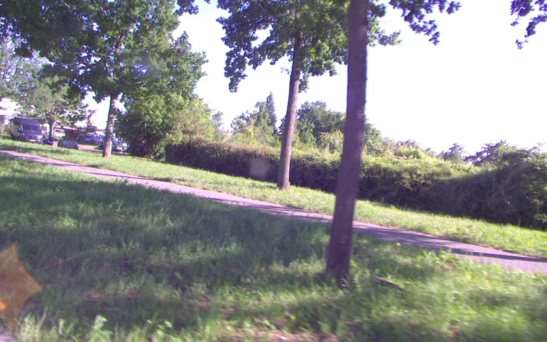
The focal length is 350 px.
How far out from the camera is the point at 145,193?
8.92 metres

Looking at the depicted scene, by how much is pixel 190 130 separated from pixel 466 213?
73.2 feet

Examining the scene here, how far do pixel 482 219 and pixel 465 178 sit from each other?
7.98ft

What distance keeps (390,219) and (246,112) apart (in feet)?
187

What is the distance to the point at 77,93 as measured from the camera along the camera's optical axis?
2288 centimetres

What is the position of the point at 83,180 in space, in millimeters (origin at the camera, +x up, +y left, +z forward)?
(-243, 5061, 9910)

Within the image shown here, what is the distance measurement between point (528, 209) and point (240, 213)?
10383 millimetres

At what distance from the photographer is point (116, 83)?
18.2 metres

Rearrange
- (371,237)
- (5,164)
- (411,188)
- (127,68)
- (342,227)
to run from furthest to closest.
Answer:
1. (127,68)
2. (411,188)
3. (5,164)
4. (371,237)
5. (342,227)

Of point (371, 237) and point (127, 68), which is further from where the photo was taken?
point (127, 68)

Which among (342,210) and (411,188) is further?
(411,188)

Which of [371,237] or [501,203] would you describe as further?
[501,203]

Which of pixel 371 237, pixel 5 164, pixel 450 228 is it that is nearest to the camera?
pixel 371 237

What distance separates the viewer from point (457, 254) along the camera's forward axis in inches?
247

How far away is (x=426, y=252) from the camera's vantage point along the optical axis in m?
5.81

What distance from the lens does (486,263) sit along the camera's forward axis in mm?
5356

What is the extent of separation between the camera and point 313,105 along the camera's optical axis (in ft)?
254

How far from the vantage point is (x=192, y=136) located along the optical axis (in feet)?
94.7

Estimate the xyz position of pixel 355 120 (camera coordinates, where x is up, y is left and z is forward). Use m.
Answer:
(0.51, -0.87, 3.67)

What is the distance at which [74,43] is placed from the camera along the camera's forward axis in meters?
10.3

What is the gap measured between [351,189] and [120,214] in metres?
4.57

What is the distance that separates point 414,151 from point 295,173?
14.3 m

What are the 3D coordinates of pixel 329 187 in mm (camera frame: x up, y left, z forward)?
(-779, -2831, 17633)
